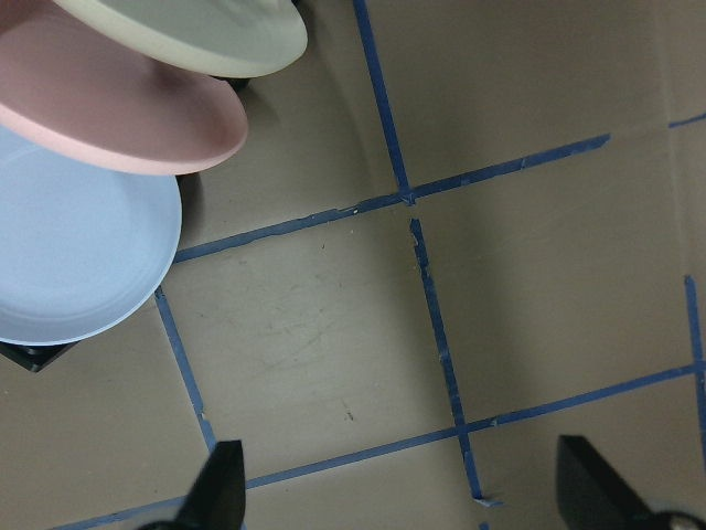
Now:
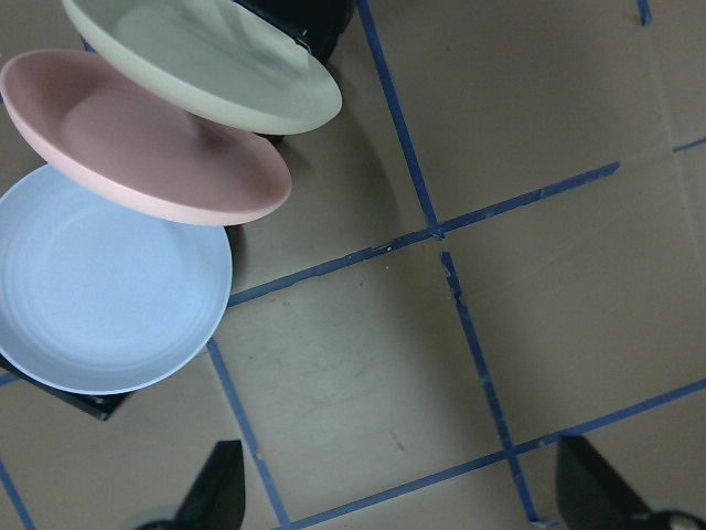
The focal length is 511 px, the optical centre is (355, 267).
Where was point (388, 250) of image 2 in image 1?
[355, 212]
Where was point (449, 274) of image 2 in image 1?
[417, 243]
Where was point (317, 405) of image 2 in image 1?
[268, 369]
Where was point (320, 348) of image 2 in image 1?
[275, 311]
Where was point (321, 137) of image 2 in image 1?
[289, 83]
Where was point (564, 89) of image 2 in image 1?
[558, 52]
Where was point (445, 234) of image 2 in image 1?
[416, 200]
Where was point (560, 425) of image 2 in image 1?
[518, 406]
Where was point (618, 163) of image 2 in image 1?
[608, 136]
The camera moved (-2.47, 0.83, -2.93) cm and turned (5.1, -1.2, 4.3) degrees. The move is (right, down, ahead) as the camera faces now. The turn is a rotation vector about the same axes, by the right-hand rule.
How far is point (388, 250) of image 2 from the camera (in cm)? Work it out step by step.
In image 1: (355, 212)
Lens distortion: small
Without the rotation = (355, 212) rotated by (-5.1, 1.2, -4.3) degrees = (363, 257)
Shift in x = 363 - 388 = -25 px
Pixels from centre = 363 - 355 = 8 px
Depth = (focal length × move right - pixels from centre × move ahead) / shift = (511 × (-2.47) - 8 × (-2.93)) / (-25) = (-1262.17 - (-23.44)) / (-25) = -1238.73 / (-25) = 49.5 cm
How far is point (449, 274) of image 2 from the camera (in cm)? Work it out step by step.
In image 1: (417, 243)
Lens distortion: small
Without the rotation = (417, 243) rotated by (-5.1, 1.2, -4.3) degrees = (428, 283)
Shift in x = 428 - 449 = -21 px
Pixels from centre = 428 - 355 = 73 px
Depth = (focal length × move right - pixels from centre × move ahead) / shift = (511 × (-2.47) - 73 × (-2.93)) / (-21) = (-1262.17 - (-213.89)) / (-21) = -1048.28 / (-21) = 49.9 cm
